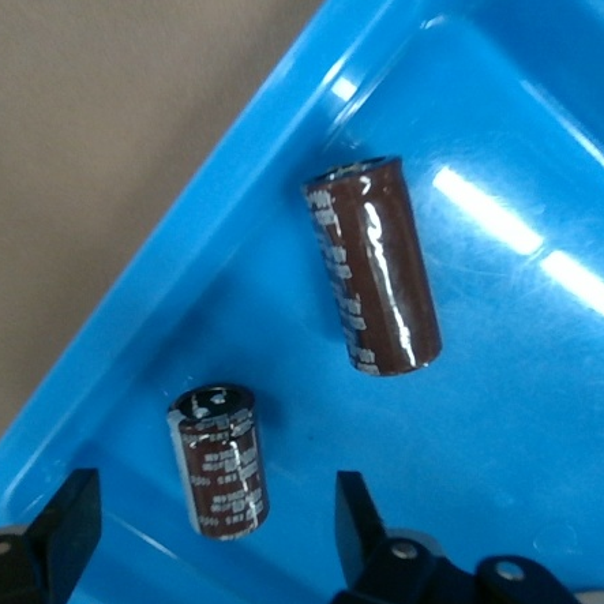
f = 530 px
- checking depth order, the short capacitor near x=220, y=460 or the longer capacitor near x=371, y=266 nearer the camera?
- The longer capacitor.
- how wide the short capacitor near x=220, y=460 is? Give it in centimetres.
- Approximately 2.7 centimetres.
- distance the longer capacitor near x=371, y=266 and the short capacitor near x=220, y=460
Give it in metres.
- Approximately 0.077 metres.
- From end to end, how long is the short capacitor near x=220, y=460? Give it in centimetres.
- Approximately 5.1 centimetres.
